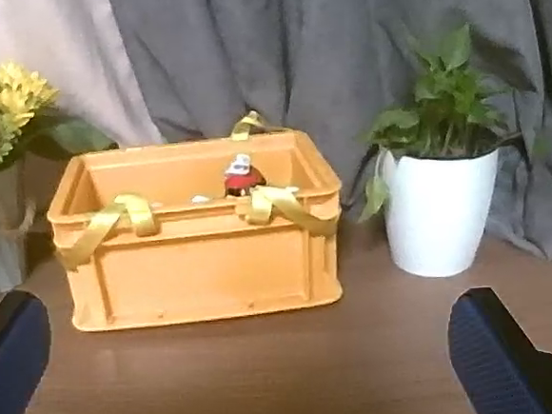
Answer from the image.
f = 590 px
To drag the white potted plant away from the centre of the photo, which way should it be pulled, right or left?
Answer:
Right
In a horizontally flipped print of this photo, which half, left or right, should you tell a friend to check for the white potted plant?
Answer:
Left
